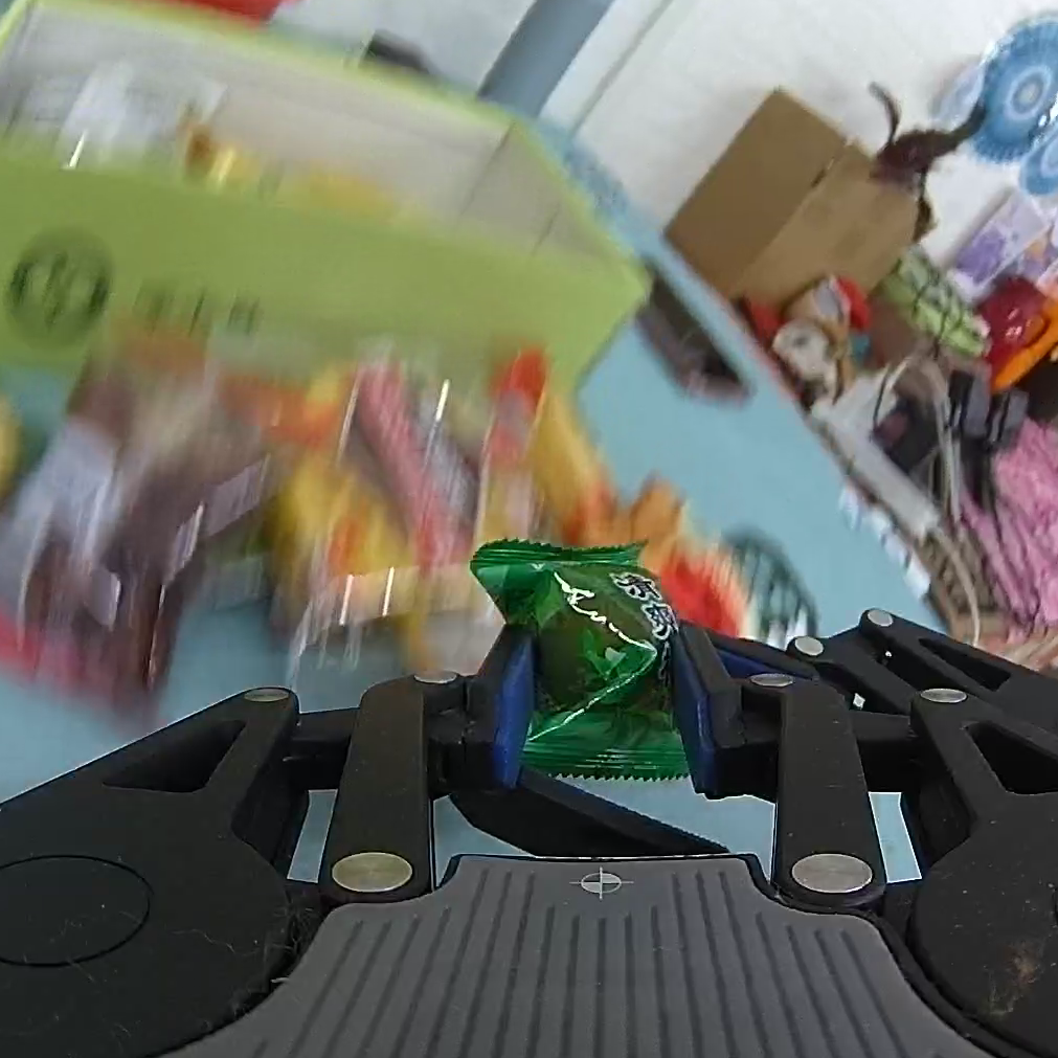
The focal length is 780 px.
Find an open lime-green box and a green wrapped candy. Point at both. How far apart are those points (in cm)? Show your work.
Open lime-green box: pixel (260, 224), depth: about 22.1 cm
Green wrapped candy: pixel (594, 644), depth: about 13.3 cm
Difference across the image: about 15.2 cm
Depth difference = 22.1 - 13.3 = 8.8 cm
Distance = sqrt(difference across the image^2 + depth difference^2) = sqrt(15.2^2 + 8.8^2) = 17.6 cm
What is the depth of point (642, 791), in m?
0.259
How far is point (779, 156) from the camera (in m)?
0.890
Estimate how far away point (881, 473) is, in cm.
80.4
